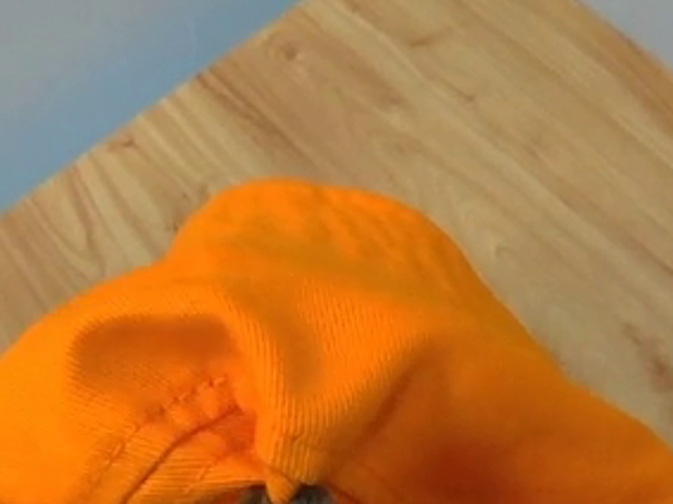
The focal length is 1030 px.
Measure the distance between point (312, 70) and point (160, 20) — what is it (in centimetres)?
11.4

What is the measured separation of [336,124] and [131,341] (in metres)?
0.508

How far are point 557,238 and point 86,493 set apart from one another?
0.447 m

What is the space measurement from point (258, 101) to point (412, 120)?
10.7cm

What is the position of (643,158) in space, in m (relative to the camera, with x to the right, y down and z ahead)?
(0.169, -0.050, 0.574)

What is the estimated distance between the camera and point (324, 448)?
136 mm

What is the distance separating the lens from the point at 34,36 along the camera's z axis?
66.6 cm

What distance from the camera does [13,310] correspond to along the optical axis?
636 millimetres

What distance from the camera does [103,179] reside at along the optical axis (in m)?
0.677

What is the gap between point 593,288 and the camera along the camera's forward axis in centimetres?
53.8

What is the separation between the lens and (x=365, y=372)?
0.146 meters

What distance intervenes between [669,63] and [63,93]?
387 mm

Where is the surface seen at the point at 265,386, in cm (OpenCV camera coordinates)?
(-1.0, 1.9, 13.9)

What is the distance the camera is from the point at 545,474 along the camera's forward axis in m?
0.166

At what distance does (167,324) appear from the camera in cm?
14.9

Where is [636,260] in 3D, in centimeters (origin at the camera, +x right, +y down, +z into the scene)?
(15.7, 0.5, 54.0)

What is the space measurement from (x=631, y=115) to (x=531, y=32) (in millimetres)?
92

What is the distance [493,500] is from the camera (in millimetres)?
163
